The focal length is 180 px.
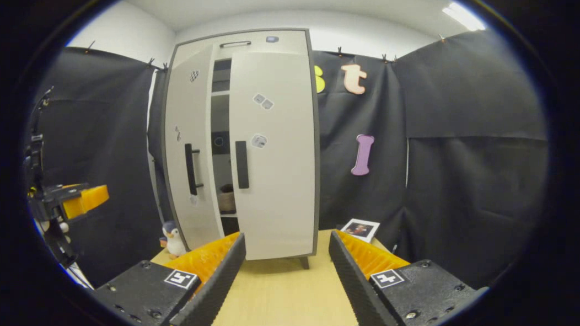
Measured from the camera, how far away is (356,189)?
110.8cm

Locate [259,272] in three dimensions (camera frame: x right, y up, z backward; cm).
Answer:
(-12.2, -51.1, -58.5)

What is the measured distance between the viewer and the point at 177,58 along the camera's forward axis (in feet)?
1.42

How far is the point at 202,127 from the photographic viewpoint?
0.39 m

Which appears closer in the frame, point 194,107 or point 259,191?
point 194,107

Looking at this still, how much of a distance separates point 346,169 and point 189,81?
1012 millimetres

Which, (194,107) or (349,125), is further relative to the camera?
(349,125)

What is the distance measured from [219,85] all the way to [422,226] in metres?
1.57

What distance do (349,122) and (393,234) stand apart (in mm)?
1041

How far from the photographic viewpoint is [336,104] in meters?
1.09

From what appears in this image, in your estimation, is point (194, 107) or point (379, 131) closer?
point (194, 107)

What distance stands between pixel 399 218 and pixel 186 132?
1455mm

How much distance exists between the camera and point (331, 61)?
1.07 meters

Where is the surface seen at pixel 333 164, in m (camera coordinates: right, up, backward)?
(0.279, -0.008, -1.098)

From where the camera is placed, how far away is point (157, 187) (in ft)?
3.36

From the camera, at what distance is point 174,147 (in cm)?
44.6

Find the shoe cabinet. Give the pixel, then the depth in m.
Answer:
[240, 150], 0.466 m

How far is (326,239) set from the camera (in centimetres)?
88.0
